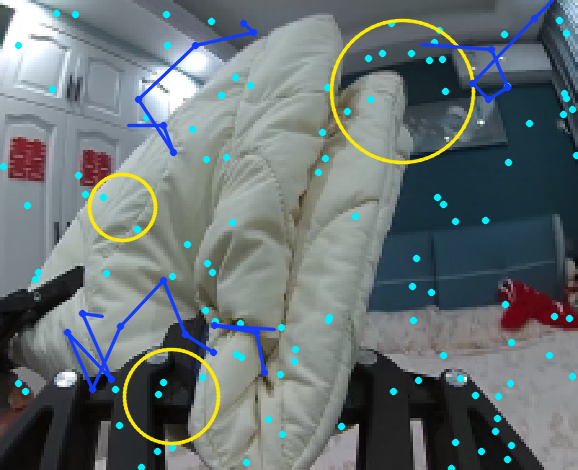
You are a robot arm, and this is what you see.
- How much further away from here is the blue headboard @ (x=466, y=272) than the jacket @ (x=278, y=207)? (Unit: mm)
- 1601 mm
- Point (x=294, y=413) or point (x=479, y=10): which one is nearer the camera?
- Point (x=294, y=413)
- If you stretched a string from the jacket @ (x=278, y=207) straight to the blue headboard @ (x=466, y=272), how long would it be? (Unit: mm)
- 1973 mm
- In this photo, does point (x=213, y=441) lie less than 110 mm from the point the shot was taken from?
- Yep
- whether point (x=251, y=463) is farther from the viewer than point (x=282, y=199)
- Nope
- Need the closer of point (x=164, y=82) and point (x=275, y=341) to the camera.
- Point (x=275, y=341)
